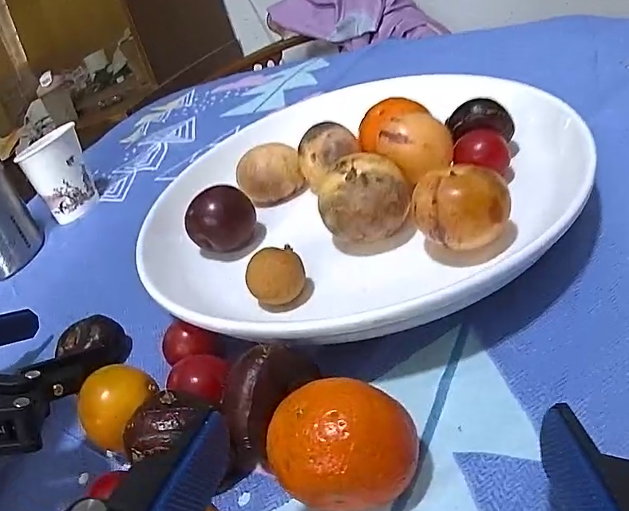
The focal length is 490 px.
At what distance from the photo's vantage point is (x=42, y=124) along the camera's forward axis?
1314 millimetres

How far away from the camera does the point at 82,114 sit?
4.303ft

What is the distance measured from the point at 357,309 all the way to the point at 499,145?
0.388 ft

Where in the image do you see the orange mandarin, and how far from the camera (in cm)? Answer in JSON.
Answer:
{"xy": [342, 444], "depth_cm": 12.8}

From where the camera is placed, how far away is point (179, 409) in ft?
0.532

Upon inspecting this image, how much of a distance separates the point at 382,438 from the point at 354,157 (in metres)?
0.149

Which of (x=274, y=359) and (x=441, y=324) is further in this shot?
(x=441, y=324)

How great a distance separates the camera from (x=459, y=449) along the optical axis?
0.153 m

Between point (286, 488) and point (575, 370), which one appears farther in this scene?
point (575, 370)

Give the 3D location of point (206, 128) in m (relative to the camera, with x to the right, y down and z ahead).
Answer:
(-0.122, -0.140, 0.523)

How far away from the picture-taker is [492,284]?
166 millimetres

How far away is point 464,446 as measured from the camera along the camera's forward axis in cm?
15.3

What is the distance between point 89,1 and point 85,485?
4.483 ft

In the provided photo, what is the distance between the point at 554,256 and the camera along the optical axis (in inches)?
8.27

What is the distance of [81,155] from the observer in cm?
45.1

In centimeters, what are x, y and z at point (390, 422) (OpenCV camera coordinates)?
(2.1, 4.7, 13.3)

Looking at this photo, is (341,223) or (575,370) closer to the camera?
(575,370)

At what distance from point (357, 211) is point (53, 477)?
0.656ft
